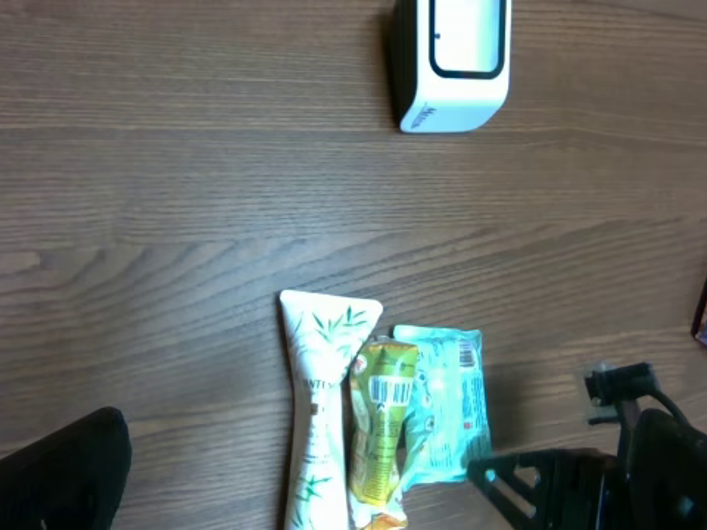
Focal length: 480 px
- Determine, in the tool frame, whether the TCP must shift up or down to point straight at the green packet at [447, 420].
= down
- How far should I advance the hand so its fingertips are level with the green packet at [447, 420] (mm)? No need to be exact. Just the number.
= 211
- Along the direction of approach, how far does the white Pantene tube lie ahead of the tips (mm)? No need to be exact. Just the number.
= 239
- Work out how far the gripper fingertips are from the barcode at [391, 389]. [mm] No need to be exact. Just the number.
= 254
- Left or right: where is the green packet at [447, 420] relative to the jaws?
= right
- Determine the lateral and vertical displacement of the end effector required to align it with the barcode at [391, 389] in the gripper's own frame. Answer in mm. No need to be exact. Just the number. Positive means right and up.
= 14, -158
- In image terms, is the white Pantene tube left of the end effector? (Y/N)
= Y
